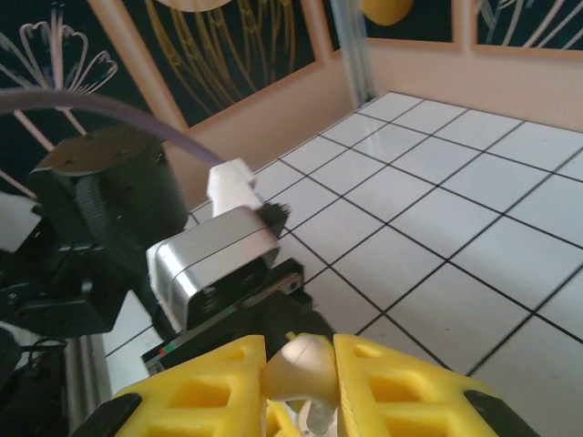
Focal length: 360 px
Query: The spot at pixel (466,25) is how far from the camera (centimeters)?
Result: Close to 56 centimeters.
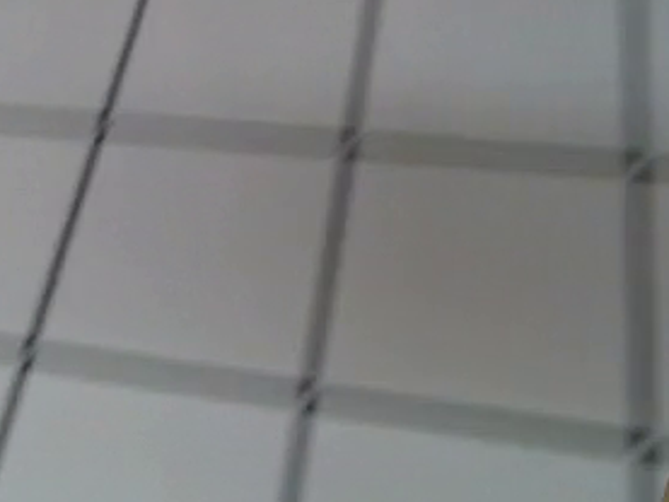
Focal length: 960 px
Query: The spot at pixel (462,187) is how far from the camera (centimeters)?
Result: Close to 35 centimeters.
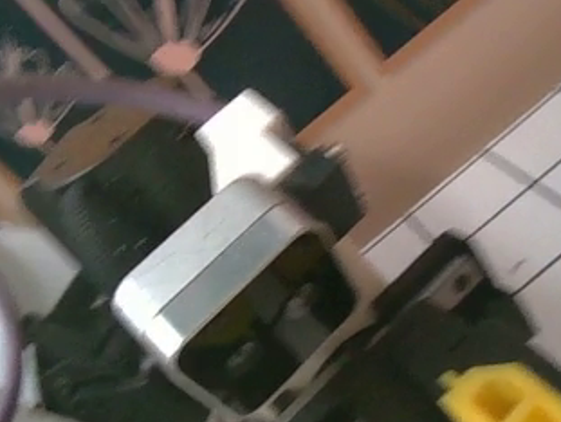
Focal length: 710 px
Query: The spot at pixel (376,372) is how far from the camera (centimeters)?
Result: Close to 19 centimeters.
